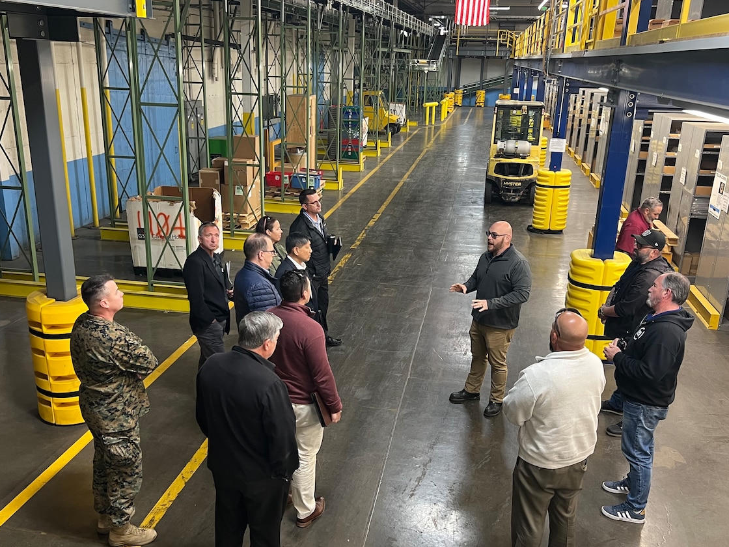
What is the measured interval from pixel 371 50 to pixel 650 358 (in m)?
27.7

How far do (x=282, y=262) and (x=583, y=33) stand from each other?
6564 mm

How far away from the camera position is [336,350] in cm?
866

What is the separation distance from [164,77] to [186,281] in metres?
14.5

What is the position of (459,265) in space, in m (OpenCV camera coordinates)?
(1.93, -0.16, 12.83)

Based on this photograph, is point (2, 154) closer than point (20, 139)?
No

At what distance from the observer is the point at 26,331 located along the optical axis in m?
9.03

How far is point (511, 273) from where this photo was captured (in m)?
6.47

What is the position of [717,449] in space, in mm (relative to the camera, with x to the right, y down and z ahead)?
(3688, 1842, 6608)

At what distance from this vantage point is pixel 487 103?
63119 millimetres

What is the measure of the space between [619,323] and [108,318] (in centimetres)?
511

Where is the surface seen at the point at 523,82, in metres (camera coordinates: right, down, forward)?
(8.50, -10.21, 34.12)

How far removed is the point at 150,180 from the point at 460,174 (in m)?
15.9

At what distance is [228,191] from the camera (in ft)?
46.6

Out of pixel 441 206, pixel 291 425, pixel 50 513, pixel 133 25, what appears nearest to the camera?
pixel 291 425

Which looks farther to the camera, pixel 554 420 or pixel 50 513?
pixel 50 513

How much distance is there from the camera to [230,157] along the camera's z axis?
12457 millimetres

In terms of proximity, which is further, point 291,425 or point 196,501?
point 196,501

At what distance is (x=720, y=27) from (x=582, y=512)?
3952mm

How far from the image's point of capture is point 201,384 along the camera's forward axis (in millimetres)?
3864

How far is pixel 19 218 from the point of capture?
12.5 m

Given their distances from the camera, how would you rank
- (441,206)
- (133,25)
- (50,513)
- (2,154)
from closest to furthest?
(50,513) → (133,25) → (2,154) → (441,206)

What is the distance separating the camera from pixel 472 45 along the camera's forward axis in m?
58.3
